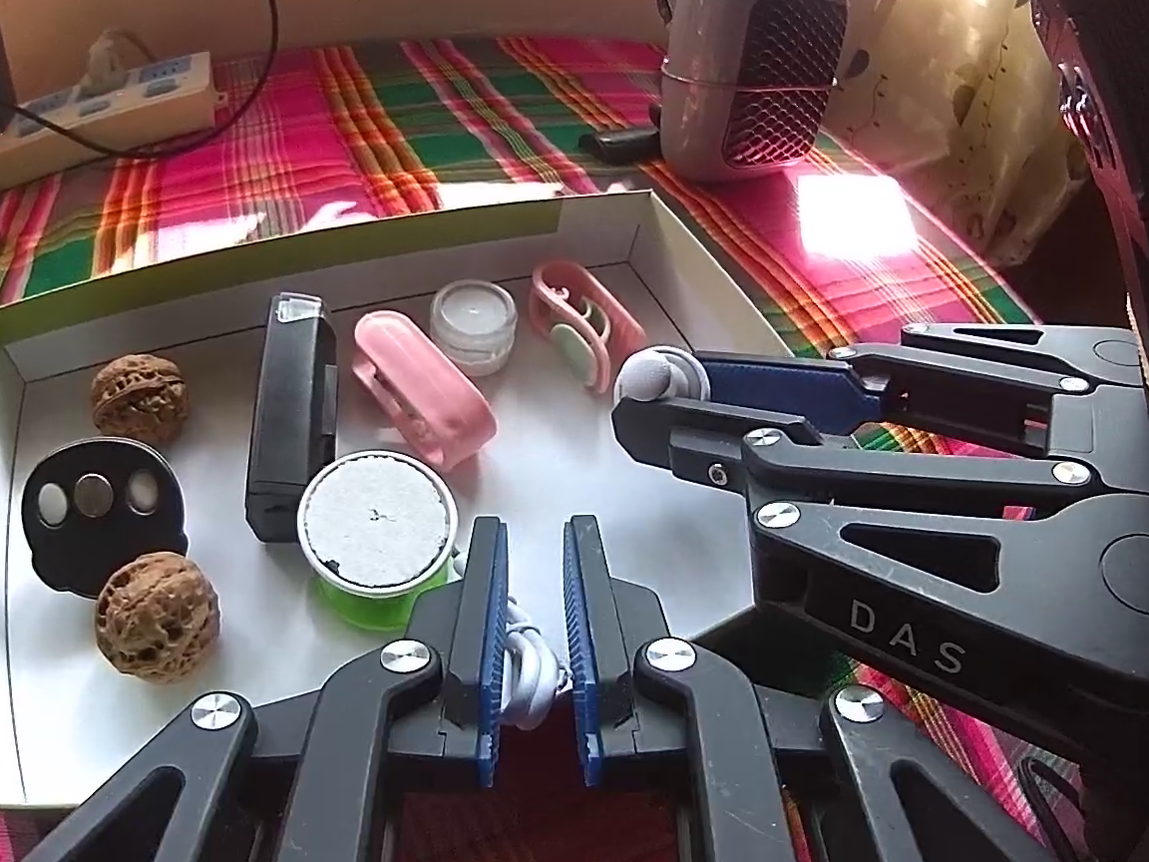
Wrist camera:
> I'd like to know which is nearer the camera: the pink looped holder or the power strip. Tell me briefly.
Closer: the pink looped holder
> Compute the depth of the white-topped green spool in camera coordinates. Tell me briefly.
Estimated at 4.8 in.
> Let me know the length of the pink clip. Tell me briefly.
Best guess, 2.0 in.
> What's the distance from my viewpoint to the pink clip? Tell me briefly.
Roughly 6.2 in from the viewpoint.
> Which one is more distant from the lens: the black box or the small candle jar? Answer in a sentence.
It's the small candle jar.
